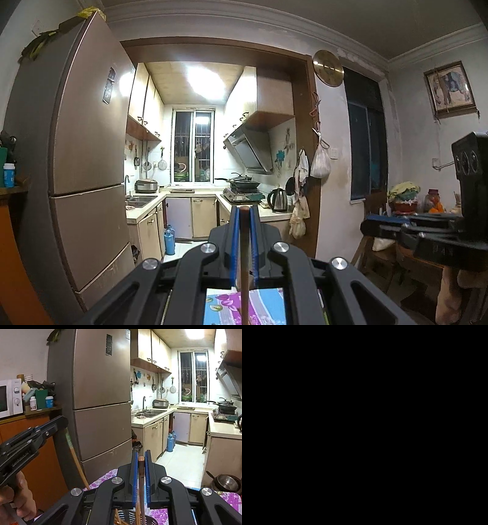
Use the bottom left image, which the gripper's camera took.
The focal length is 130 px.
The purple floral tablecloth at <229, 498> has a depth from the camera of 39.7 cm.
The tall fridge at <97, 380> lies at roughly 85.4 cm from the camera.
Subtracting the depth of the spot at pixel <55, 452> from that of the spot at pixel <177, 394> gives 203.4 cm.
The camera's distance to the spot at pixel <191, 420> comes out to 250.3 cm.
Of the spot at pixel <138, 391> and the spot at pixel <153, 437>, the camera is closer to the spot at pixel <153, 437>.
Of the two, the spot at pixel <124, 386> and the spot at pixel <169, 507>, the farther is the spot at pixel <124, 386>.
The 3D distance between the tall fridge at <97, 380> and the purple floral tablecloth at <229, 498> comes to 103.8 cm.
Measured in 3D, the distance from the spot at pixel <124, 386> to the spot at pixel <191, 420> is 203.8 cm.
